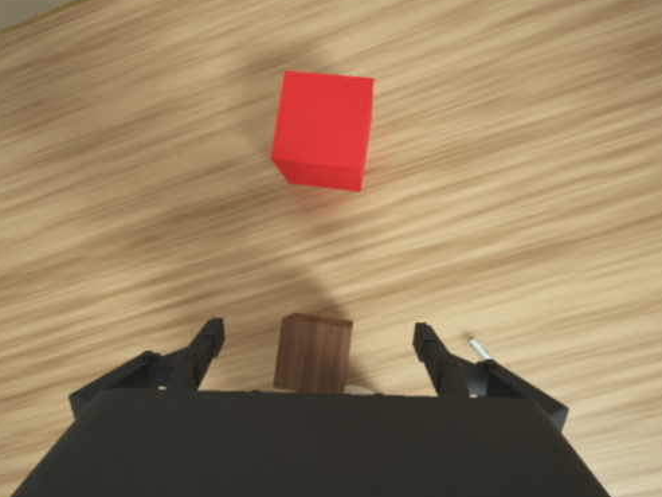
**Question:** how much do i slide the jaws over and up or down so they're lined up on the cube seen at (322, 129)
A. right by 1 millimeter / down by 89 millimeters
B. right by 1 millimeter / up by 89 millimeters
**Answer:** B

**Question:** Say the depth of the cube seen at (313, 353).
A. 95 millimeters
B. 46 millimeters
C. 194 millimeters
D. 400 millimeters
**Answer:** C

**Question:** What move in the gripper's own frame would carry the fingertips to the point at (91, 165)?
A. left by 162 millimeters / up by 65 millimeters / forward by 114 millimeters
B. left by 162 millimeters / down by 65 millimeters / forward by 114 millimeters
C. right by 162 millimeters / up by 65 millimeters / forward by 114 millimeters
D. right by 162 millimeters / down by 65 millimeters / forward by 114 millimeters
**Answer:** A

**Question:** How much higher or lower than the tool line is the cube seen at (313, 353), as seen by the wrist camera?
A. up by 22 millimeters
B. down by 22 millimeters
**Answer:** B

